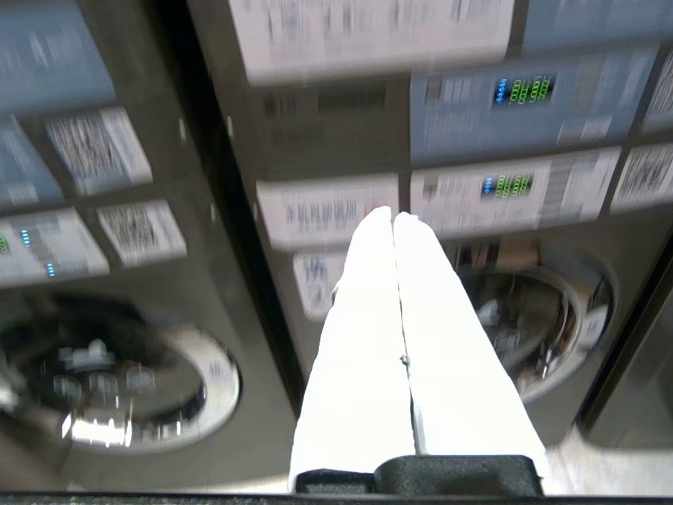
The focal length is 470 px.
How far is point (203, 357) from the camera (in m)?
0.87
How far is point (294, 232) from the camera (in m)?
0.67
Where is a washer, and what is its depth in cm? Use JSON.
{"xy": [83, 327], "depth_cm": 79.8}
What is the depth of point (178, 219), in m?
0.65
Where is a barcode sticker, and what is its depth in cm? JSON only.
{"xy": [139, 225], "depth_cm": 64.2}
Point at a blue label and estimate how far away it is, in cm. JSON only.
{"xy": [578, 22], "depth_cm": 48.3}
